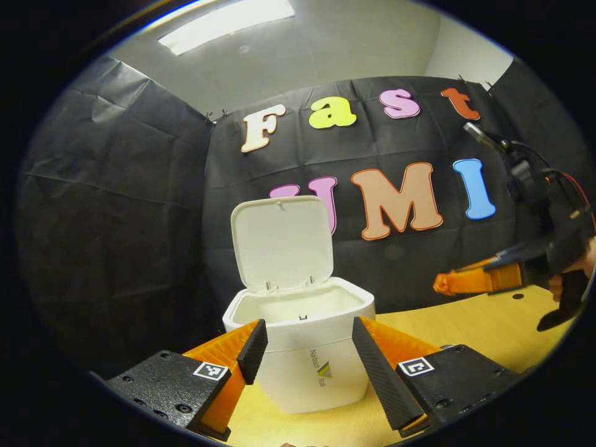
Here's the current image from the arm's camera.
How much extra depth does pixel (221, 314) have over pixel (296, 169)?
12.7 centimeters
What's the depth to the white bin located at (307, 347)?
18.9 centimeters
I'd like to know which is nearer the camera: pixel (313, 328) or pixel (395, 162).
pixel (313, 328)
Estimate how far from the lens pixel (374, 140) is.
68.4 centimeters
Give the 3D distance separating the white bin located at (307, 347) and pixel (472, 206).
76.0 centimeters
What's the distance from my viewpoint to pixel (291, 180)?
78.9 centimeters
Looking at this photo, what's the depth of pixel (472, 206)?
51.7 centimeters
